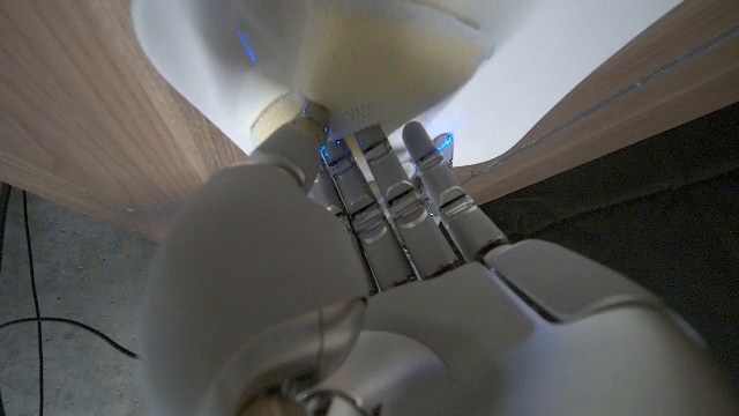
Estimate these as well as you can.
| excess range of the point at (581, 243) relative to the point at (624, 138) (cm) | 23.3 |
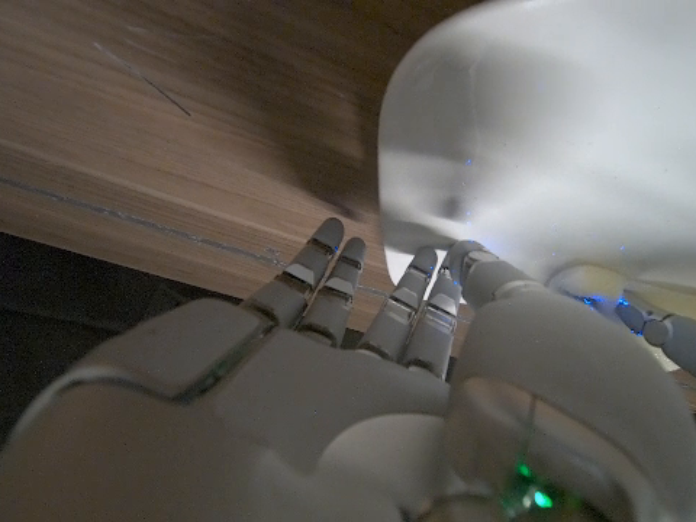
| excess range of the point at (590, 221) relative to the plate at (619, 131) (cm) | 3.8 |
